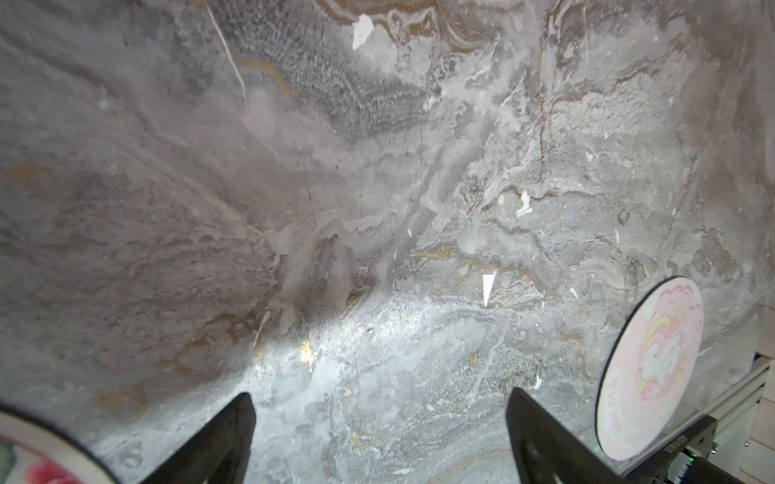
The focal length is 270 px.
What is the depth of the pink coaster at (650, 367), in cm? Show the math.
Real size ≈ 17.4 cm
Edge pixels: (611, 457), (688, 279)
Apparent size = √((688 - 611)² + (457 - 279)²) = 194 px
Depth = focal length · real size / apparent size = 270 · 17.4 / 194 = 24.2 cm
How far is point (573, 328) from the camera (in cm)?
19.6
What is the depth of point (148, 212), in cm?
8.8
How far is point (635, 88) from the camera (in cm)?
17.5
